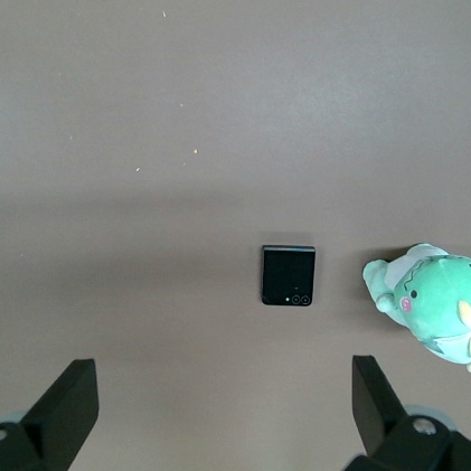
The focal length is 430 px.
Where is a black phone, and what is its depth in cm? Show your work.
Pixel: (289, 266)
Endpoints: (286, 304), (288, 246)
Size in pixels = √((288 - 286)² + (304 - 246)²) = 58 px
Physical size ≈ 8.3 cm
Depth = focal length × physical size / size in pixels = 430 × 8.3 / 58 = 61.5 cm
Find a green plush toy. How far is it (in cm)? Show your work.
Pixel: (435, 292)
Endpoints: (411, 331), (469, 258)
Size in pixels = √((469 - 411)² + (331 - 258)²) = 93 px
Physical size ≈ 9.7 cm
Depth = focal length × physical size / size in pixels = 430 × 9.7 / 93 = 44.8 cm
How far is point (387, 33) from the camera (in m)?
0.55
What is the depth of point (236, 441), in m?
0.65
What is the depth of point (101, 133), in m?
0.57
